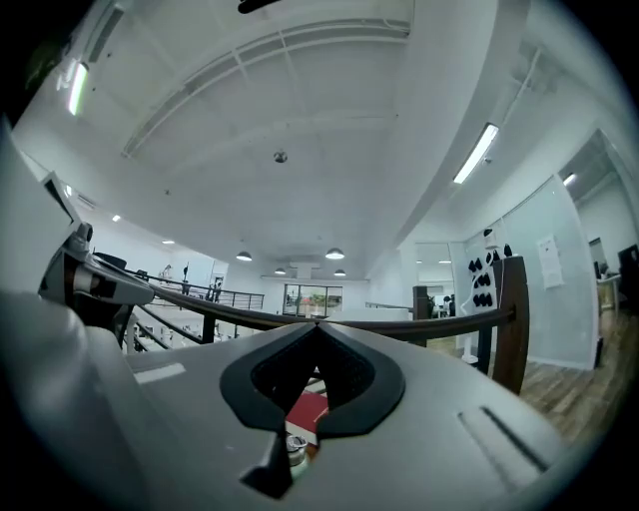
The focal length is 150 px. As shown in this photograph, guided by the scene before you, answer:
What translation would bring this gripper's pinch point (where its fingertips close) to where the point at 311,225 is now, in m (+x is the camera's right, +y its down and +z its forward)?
(-0.305, -0.828, 4.516)

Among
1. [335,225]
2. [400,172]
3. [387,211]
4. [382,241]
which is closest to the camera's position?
[400,172]

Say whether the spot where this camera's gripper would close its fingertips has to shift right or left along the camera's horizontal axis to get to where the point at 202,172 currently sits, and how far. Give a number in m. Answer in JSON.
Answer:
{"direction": "left", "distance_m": 2.658}

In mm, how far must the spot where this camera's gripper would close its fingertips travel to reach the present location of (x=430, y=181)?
1657

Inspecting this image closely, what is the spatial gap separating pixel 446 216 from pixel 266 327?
4.201 metres

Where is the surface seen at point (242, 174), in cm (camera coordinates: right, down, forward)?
(-171.2, -164.6, 284.9)

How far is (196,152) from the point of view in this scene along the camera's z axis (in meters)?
2.168

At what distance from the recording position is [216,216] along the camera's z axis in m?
3.884

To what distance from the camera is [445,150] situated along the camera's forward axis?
85.3 cm

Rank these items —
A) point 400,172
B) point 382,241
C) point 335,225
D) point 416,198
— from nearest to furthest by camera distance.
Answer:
point 416,198 < point 400,172 < point 382,241 < point 335,225

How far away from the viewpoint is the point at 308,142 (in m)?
2.250

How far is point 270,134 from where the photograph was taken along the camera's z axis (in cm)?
208.5

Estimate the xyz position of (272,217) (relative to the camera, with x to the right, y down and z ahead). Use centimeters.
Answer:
(-145.6, -97.9, 430.3)

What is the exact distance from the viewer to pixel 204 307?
2.145 feet

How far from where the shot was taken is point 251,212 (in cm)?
403.5

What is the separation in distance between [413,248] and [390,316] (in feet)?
5.899

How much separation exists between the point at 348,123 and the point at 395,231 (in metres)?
1.896

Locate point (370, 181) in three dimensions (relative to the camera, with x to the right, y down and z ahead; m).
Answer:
(1.085, -1.499, 3.023)

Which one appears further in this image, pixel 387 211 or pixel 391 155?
pixel 387 211

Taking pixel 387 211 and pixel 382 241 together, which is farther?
pixel 382 241

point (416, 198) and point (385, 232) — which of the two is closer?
point (416, 198)

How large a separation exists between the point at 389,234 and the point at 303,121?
246.6 centimetres

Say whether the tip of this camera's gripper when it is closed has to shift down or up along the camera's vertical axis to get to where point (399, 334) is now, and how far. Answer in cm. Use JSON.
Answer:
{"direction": "down", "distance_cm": 27.5}

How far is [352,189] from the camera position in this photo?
3269mm

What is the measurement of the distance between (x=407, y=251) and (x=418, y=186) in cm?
181.7

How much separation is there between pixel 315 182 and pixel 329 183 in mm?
330

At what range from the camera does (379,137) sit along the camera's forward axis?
2.051m
